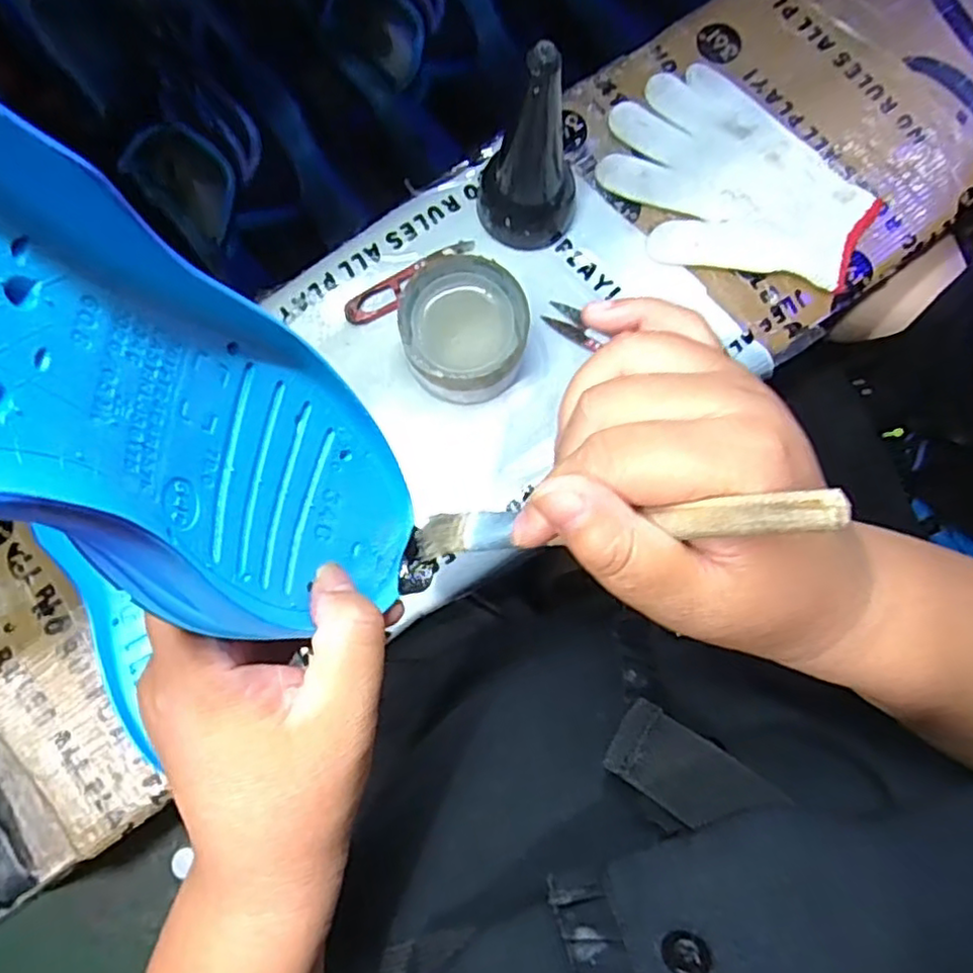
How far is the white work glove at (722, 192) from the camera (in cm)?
49.1
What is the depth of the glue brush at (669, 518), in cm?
21.5
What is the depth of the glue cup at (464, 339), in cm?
44.5
